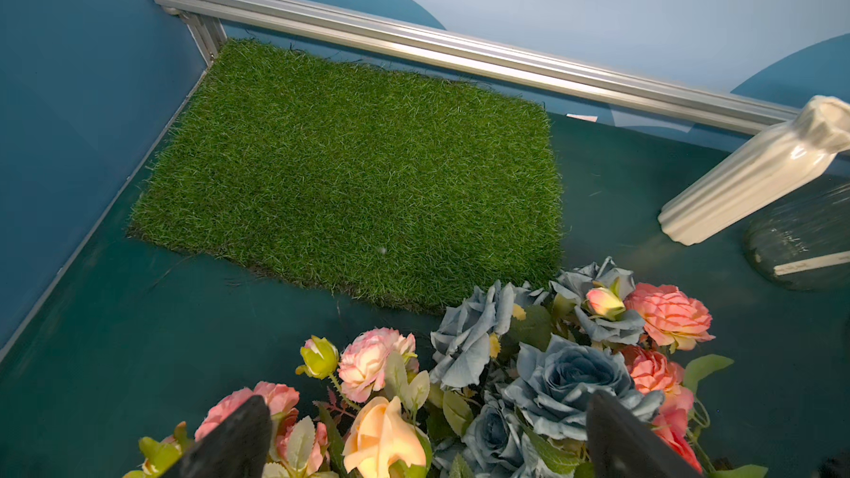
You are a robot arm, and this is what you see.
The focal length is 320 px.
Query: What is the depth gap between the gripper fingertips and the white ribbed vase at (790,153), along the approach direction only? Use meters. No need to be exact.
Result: 0.21 m
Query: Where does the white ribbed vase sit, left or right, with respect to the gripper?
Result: right
